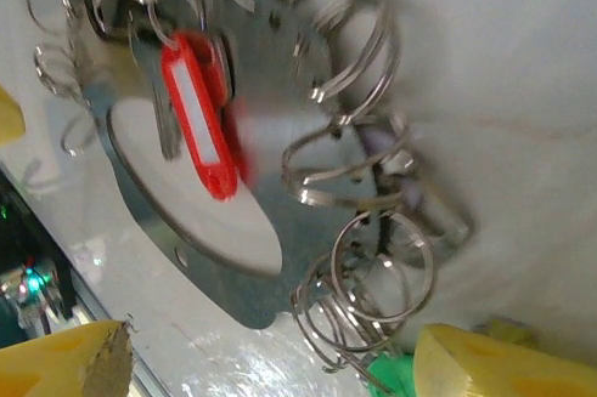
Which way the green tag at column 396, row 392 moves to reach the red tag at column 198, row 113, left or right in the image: left.
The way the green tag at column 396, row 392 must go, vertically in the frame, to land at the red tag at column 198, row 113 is up.
